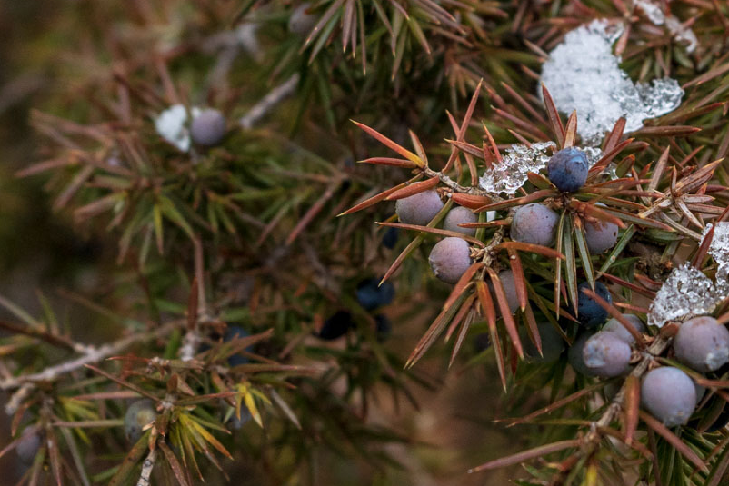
### What is the Euclidean distance between the point at (514, 4) and the thin twig seen at (56, 368) in centimetres? Digits only.
9

### Camera distance of the thin twig seen at (56, 368) in centimetres? Digits only.
16

### What is the distance between the camera and the cluster of berries seen at (626, 331) in centimetres? Digits only.
13

### From the camera's point of view, which is nearer: the point at (514, 4) or the point at (554, 297)?
point at (554, 297)

### What's the range from the camera to the point at (580, 199) in centimetres? Digits only.
13

### The melting ice crystal seen at (603, 83) — depth in centimetres? Digits only.
16

### Q: distance between the point at (580, 199) and the melting ice crystal seen at (603, 83) in centimetres? Digits only.
3

